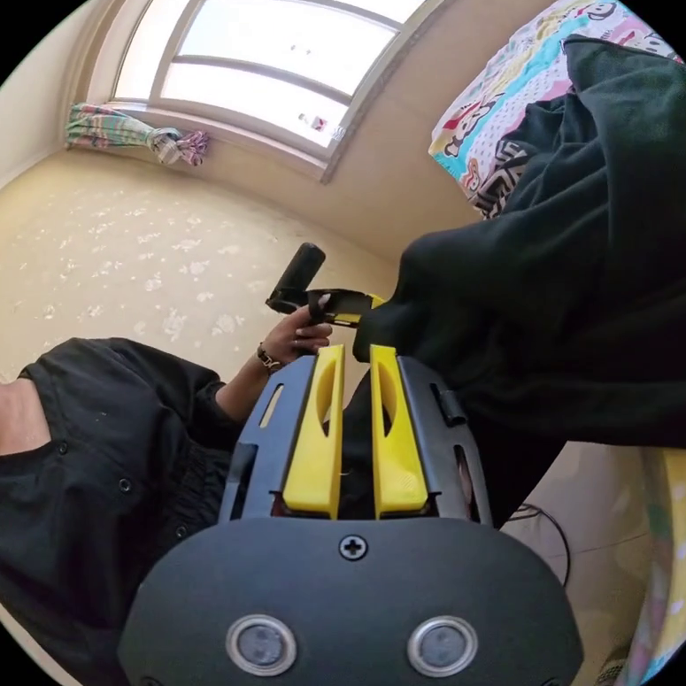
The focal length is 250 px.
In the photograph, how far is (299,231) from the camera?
121.7cm

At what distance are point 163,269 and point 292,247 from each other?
0.581 meters

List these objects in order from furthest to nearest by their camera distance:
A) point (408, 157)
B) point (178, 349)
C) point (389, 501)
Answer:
1. point (408, 157)
2. point (178, 349)
3. point (389, 501)

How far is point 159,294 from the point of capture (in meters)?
0.687

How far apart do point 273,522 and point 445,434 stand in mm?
56

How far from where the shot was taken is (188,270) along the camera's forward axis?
786 millimetres

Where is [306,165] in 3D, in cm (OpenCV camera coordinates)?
(-18.9, -89.0, 108.2)

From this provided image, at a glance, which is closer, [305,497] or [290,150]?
[305,497]

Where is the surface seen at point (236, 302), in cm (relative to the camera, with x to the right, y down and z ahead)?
(-37.0, -14.4, 82.6)

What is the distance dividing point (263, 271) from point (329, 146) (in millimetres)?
739

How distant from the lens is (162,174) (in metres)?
0.987

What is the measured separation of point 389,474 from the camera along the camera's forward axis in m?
0.063

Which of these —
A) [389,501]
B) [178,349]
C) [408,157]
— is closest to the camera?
[389,501]

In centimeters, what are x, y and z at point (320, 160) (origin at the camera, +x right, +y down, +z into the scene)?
(-12.1, -93.4, 109.6)

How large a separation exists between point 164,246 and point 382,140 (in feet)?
3.398

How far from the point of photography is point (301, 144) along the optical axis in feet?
3.445

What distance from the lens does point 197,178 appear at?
3.565 ft

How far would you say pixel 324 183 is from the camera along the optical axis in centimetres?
114.6

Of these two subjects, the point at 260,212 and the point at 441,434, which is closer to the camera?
the point at 441,434

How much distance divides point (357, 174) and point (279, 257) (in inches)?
22.61

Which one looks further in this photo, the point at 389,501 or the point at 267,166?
the point at 267,166

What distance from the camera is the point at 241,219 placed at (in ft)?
3.483

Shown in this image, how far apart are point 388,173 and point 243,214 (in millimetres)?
723
